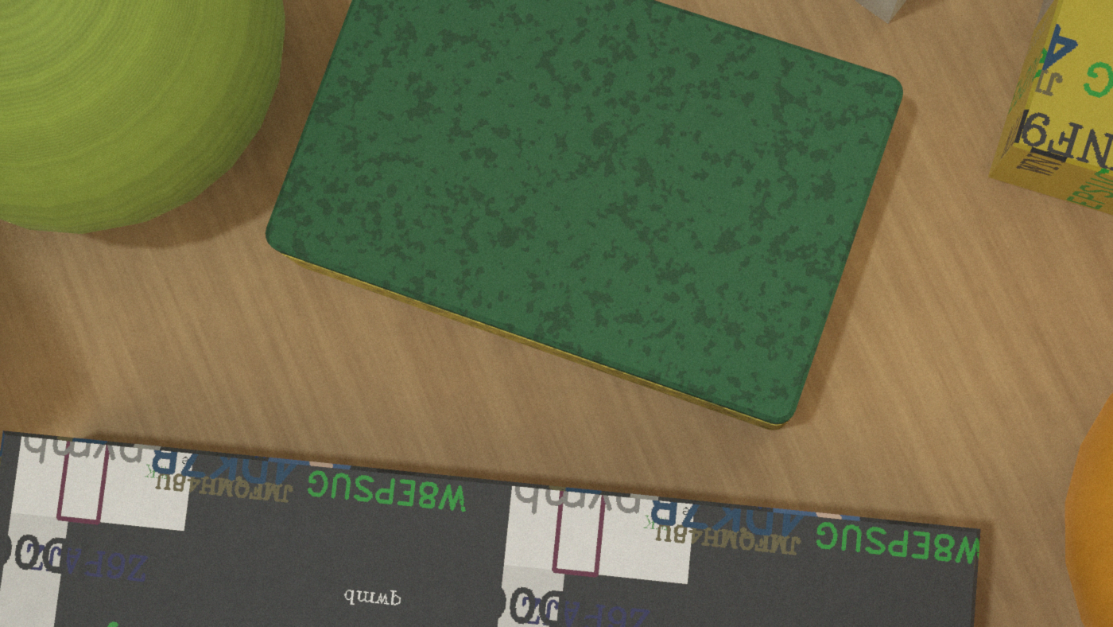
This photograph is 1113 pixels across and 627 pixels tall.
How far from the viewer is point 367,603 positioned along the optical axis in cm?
31.4

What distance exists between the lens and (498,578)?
313 mm

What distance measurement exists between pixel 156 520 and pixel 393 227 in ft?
0.241

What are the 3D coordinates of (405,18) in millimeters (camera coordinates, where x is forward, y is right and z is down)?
(341, -31, -60)

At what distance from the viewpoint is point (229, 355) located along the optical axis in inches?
14.25

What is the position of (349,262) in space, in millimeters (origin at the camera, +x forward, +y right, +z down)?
(335, -41, -10)

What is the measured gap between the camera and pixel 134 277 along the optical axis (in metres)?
0.366

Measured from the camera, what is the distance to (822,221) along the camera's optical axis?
0.328 m

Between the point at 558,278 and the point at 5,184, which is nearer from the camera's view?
the point at 5,184

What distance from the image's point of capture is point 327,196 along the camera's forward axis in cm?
33.7

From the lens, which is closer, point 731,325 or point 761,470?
point 731,325

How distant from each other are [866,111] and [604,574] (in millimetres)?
104

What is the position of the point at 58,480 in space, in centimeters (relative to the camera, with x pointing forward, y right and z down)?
(32.2, -9.6, 3.2)

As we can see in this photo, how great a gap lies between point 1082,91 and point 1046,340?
5.4cm

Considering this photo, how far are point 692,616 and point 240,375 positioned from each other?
0.115 metres

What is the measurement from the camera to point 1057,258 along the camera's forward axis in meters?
0.350

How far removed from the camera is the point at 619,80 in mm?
335

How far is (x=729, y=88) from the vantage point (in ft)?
1.093

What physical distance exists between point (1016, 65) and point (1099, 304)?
0.053 m

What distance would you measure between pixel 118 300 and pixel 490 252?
0.089m

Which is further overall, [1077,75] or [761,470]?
[761,470]
